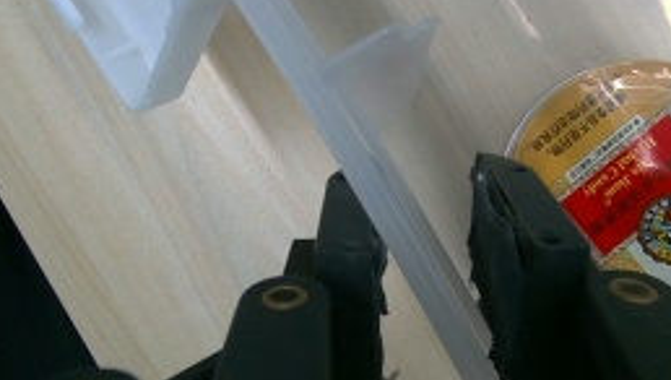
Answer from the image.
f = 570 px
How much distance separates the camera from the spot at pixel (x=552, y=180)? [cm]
About 14.2 cm from the camera.
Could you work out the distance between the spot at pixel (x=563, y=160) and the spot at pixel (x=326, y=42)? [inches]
~3.1 in
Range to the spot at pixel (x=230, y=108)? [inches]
Around 7.0 in.
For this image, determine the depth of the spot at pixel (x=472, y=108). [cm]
Depth: 16.9 cm.
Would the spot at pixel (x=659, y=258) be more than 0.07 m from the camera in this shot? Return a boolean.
True
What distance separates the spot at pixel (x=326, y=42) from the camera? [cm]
Approximately 17.4 cm.
